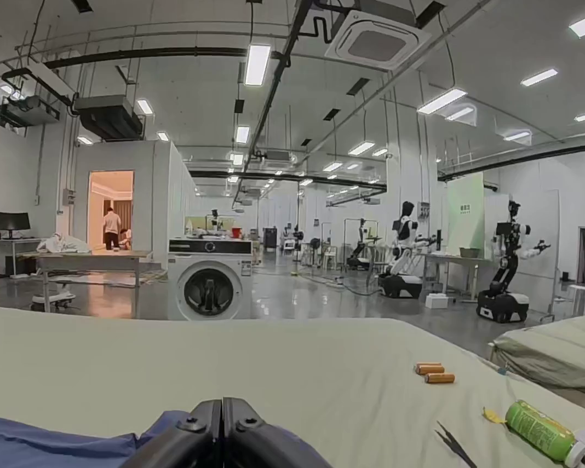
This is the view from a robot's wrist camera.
Seen from the camera, pixel (256, 198) lies at a depth of 8.33 metres.
Comparing pixel (476, 342) with pixel (417, 456), the nearer to the camera is pixel (417, 456).
Of the pair pixel (191, 68) and pixel (357, 405), the one farther out is pixel (191, 68).
